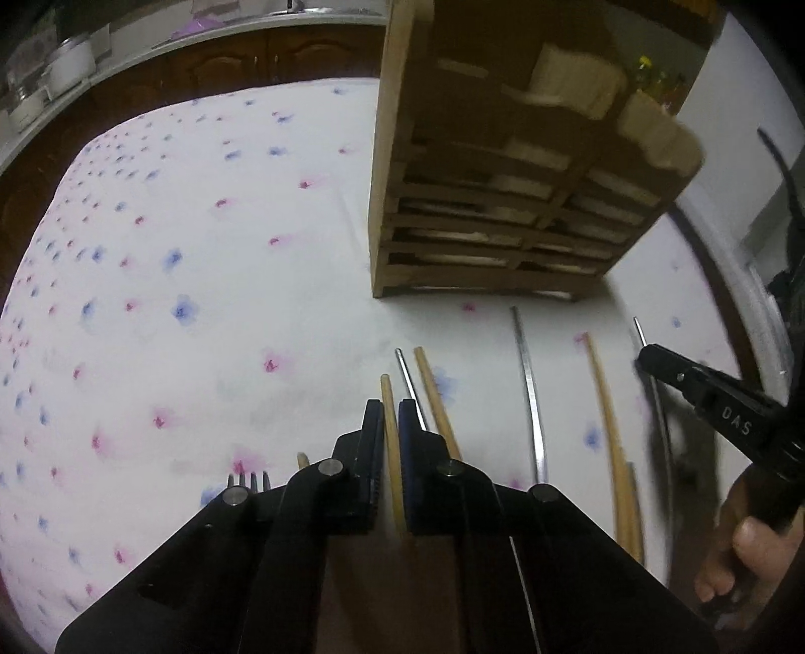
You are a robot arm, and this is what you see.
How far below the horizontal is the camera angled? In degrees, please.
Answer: 61
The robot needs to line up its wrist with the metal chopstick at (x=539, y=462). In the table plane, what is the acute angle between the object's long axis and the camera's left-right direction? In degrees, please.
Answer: 86
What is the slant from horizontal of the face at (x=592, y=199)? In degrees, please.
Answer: 90
